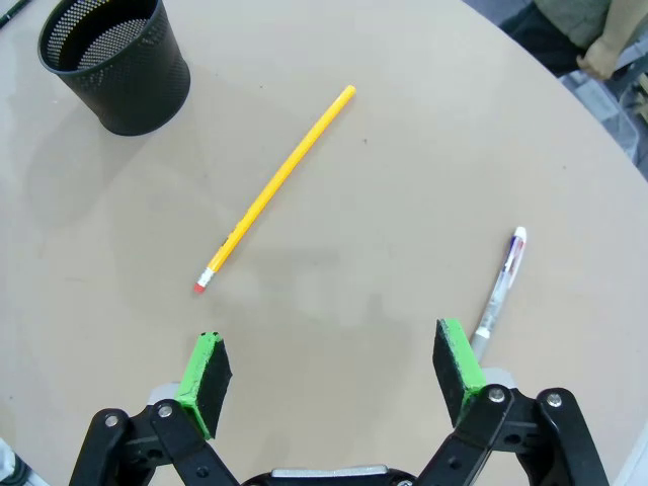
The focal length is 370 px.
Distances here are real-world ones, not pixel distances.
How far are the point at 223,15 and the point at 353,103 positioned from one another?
0.14m

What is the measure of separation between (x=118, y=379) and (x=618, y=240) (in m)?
0.47

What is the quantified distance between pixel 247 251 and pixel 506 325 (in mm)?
207

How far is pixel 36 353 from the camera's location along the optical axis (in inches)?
8.32

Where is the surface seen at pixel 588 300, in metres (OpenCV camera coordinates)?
(0.247, 0.045, 0.281)

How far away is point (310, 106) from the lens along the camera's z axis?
257 mm

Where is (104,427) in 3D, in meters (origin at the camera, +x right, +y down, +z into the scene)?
(-0.059, 0.047, 0.077)

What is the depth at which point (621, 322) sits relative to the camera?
286mm

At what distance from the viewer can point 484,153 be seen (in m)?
0.28

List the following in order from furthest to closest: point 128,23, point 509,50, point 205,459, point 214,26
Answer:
point 509,50 > point 214,26 > point 128,23 > point 205,459

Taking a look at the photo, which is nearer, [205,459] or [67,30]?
[205,459]

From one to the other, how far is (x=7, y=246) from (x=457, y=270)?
35.6cm

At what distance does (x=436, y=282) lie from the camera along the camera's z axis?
0.26 meters

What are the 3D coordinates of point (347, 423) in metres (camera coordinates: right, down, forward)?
(0.016, 0.122, 0.242)

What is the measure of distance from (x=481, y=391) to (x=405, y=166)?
8.00 inches

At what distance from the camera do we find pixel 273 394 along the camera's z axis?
23.7cm

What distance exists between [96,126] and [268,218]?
157 millimetres

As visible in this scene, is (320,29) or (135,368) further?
(320,29)

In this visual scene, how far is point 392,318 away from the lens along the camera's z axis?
252 mm

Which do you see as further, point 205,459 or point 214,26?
point 214,26

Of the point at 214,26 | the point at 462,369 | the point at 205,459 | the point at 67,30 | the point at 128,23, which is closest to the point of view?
the point at 205,459

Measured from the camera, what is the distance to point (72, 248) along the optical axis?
0.22 m

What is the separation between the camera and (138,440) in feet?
0.27
